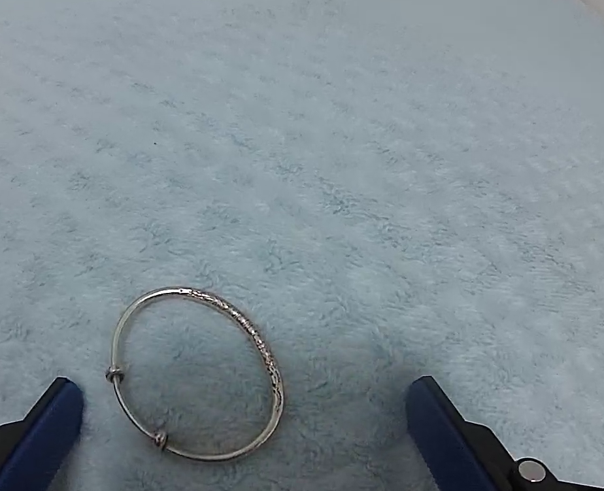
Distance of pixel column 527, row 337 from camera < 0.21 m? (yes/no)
yes
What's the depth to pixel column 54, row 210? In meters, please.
0.129 m
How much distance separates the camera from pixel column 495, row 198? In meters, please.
0.160 m
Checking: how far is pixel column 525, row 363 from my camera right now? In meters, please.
0.114 m
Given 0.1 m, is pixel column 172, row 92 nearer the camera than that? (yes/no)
no
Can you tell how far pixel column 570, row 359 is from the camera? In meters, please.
0.116 m
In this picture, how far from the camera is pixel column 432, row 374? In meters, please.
0.108 m
